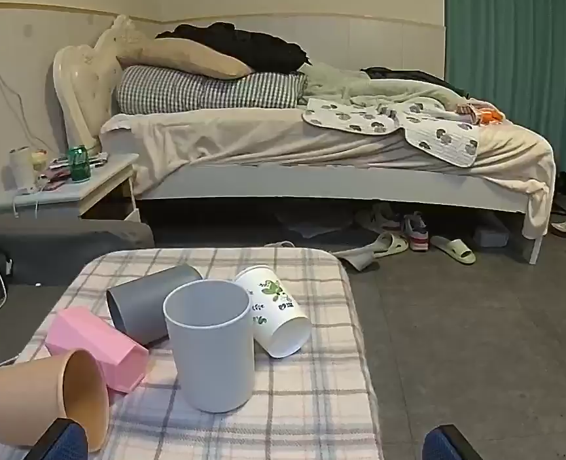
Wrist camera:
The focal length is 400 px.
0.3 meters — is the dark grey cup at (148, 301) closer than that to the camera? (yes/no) No
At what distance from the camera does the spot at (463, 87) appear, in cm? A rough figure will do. 285 centimeters
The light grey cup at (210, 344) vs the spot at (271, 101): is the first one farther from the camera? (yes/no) No
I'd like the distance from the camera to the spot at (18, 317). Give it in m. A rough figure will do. 0.78 meters
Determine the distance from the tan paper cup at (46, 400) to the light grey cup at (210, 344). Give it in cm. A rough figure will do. 14 centimeters
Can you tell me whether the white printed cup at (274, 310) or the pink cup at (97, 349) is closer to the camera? The pink cup
